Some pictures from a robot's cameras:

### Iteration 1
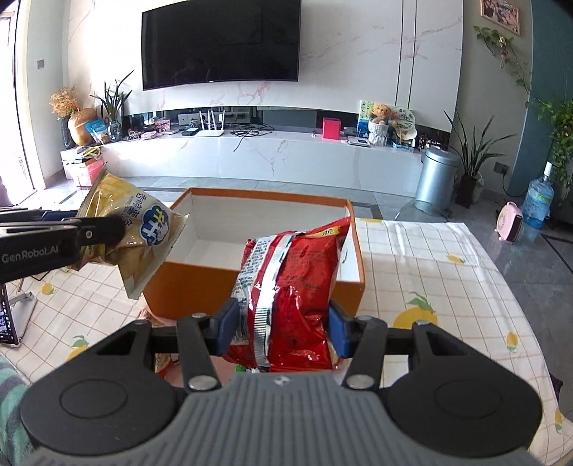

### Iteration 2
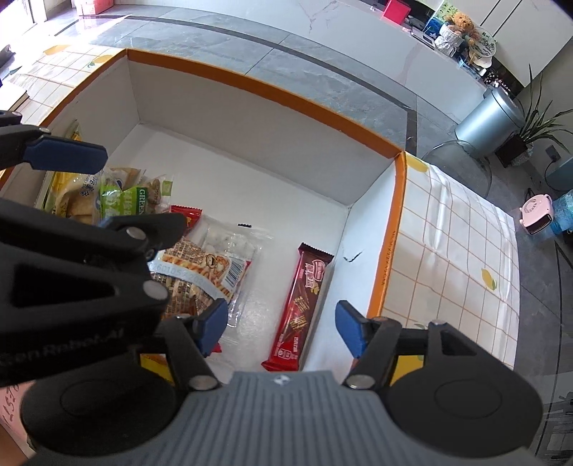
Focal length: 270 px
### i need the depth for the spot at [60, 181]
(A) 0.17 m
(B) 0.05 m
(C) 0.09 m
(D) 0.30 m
A

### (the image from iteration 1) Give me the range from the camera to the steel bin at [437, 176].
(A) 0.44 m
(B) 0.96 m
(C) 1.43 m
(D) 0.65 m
C

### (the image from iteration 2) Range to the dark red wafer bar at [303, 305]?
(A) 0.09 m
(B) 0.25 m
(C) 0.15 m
B

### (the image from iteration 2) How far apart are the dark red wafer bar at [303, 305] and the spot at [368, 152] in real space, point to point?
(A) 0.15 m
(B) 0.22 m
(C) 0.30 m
A

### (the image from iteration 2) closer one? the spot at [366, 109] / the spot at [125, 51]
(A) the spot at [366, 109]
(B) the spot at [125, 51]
B

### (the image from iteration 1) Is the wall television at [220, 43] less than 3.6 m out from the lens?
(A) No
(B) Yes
B

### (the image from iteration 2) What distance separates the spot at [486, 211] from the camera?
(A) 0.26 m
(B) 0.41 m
B

